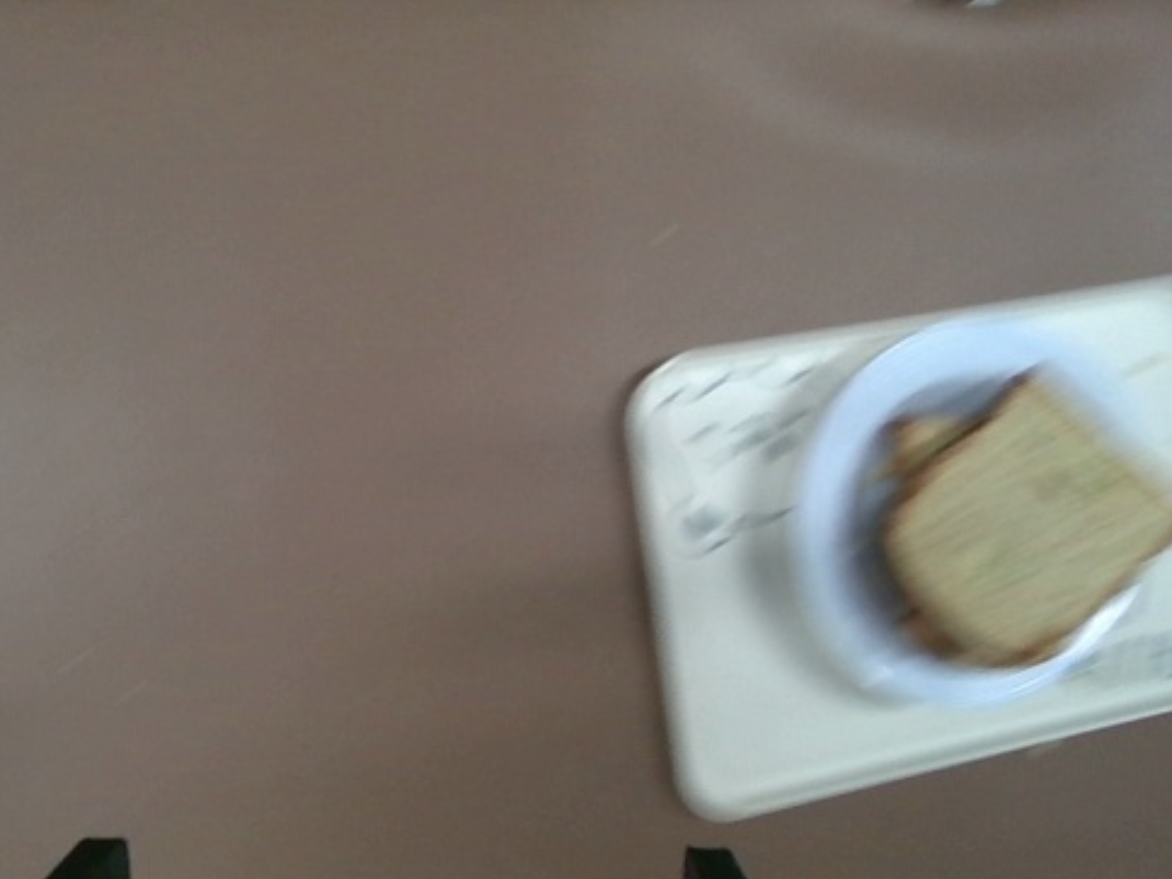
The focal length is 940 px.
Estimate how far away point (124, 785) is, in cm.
49.5
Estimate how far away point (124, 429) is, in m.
0.482
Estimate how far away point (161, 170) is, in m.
0.476
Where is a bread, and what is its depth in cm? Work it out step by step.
Pixel: (1027, 521)
Edge pixels: (947, 445), (1096, 611)
Apparent size = √((1096 − 947)² + (611 − 445)²) = 223 px
Physical size ≈ 11.2 cm
Depth = focal length × physical size ÷ apparent size = 940 × 11.2 ÷ 223 = 47.2 cm
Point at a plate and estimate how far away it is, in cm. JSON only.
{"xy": [957, 364], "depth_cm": 52.2}
